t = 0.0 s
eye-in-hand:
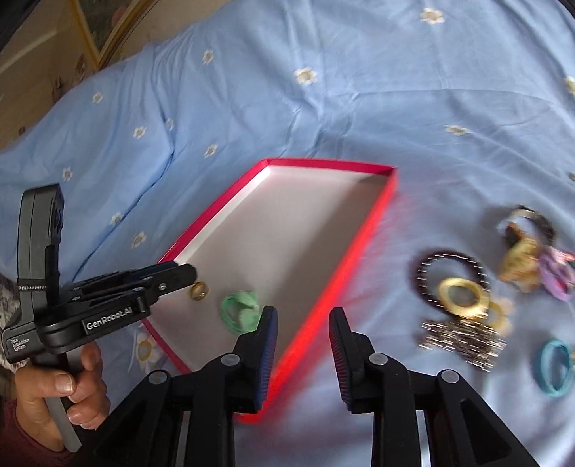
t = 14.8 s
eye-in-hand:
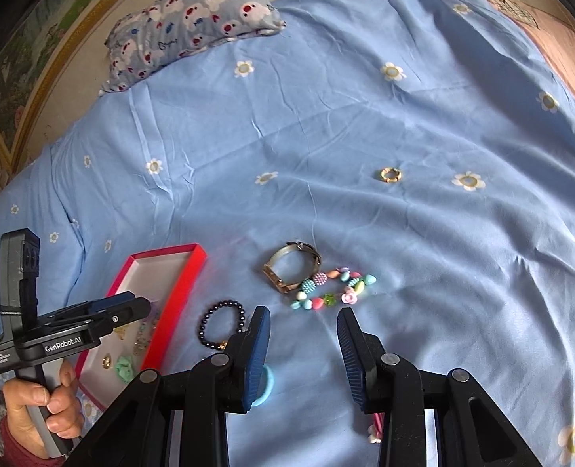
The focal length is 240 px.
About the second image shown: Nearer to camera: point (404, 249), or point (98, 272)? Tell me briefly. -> Point (404, 249).
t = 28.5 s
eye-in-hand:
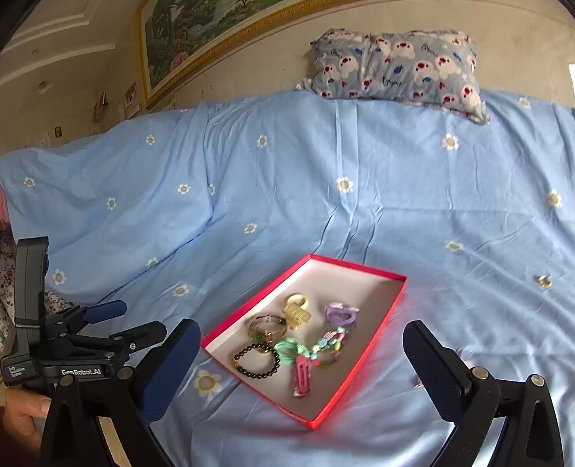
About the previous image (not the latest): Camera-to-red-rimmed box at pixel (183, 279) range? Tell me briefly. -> It's about 31.3 cm away.
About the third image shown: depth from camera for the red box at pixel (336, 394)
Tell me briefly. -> The red box at pixel (336, 394) sits about 21.5 cm away.
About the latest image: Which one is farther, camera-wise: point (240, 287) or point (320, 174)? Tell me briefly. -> It would be point (320, 174).
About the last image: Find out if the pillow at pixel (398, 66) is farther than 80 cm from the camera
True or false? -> false
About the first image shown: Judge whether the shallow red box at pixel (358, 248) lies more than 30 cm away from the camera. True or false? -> false
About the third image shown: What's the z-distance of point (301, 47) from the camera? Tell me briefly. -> Close to 79.0 cm.
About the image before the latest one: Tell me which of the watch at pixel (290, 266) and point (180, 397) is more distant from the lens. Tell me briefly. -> The watch at pixel (290, 266) is the farther one.
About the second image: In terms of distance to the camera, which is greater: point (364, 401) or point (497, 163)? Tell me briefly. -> My answer is point (497, 163).
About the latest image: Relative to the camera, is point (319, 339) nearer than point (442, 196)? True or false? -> true
